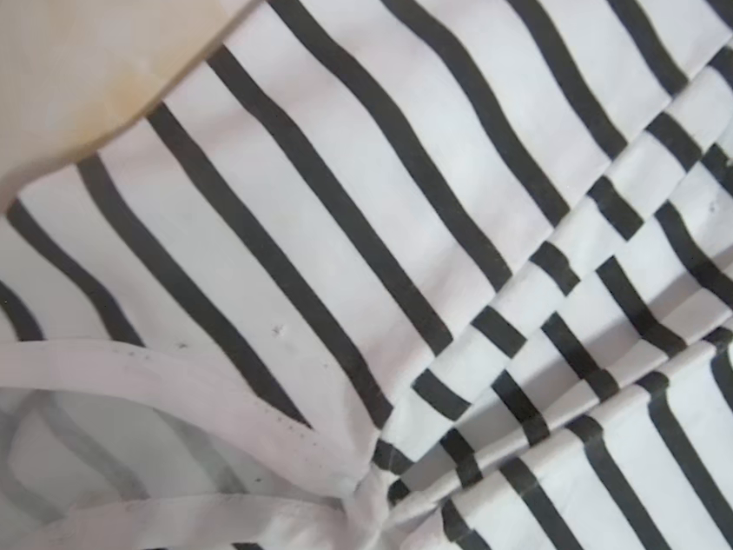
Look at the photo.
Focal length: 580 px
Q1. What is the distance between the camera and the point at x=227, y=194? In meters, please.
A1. ~0.128 meters.

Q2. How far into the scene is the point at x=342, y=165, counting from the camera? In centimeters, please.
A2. ~12.6 centimeters.

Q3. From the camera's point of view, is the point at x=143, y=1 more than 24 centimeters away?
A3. No.

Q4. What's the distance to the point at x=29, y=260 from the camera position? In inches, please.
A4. ~5.0 inches.

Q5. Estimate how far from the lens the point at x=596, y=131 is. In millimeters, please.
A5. ~130 millimeters.

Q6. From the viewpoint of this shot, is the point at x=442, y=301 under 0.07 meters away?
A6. No.

